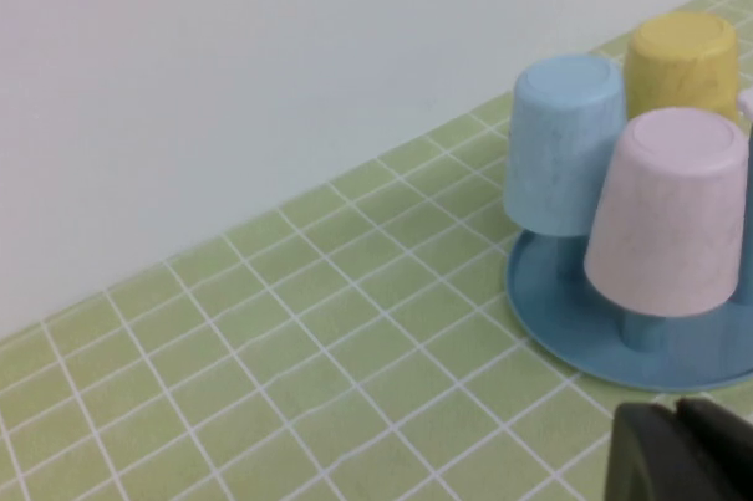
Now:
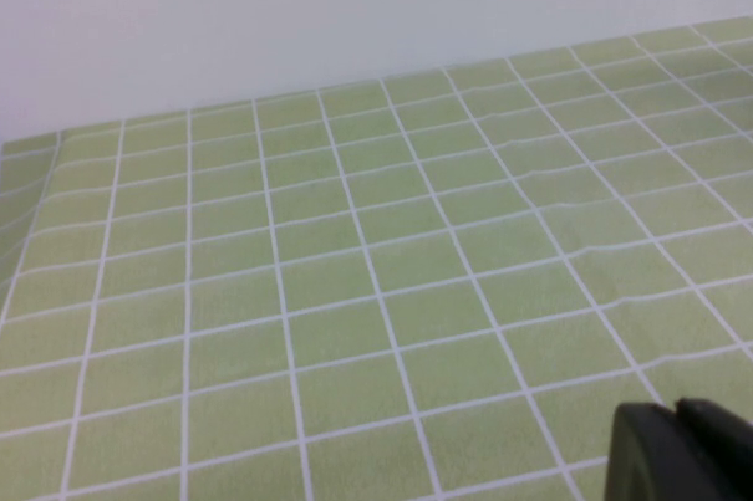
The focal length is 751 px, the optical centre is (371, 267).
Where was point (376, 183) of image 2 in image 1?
[131, 433]
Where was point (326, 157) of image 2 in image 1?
[75, 410]
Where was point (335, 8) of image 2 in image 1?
[37, 250]
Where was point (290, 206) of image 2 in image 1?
[47, 492]
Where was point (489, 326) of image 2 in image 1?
out of view
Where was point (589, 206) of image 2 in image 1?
[335, 404]
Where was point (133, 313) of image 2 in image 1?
out of view
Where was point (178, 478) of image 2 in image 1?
out of view
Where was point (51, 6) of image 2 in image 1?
out of view
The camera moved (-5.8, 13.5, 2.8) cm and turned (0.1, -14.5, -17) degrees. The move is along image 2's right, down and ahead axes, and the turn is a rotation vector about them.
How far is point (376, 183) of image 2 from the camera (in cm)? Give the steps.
Same point in image 1: (131, 433)
Lens distortion: small
With the camera's turn undone = (131, 433) rotated by (-0.1, 14.5, 17) degrees = (290, 379)
Shift in y = 379 - 183 = 196 px
Pixels from centre = 379 - 267 = 112 px
Depth = (focal length × move down - pixels from centre × move ahead) / shift = (751 × 13.5 - 112 × 2.8) / 196 = (10138.5 - 313.6) / 196 = 9824.9 / 196 = 50.1 cm
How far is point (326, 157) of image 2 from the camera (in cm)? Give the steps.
Same point in image 1: (75, 410)
Lens distortion: small
With the camera's turn undone = (75, 410) rotated by (-0.1, 14.5, 17) degrees = (250, 342)
Shift in y = 342 - 157 = 185 px
Pixels from centre = 342 - 267 = 75 px
Depth = (focal length × move down - pixels from centre × move ahead) / shift = (751 × 13.5 - 75 × 2.8) / 185 = (10138.5 - 210) / 185 = 9928.5 / 185 = 53.7 cm
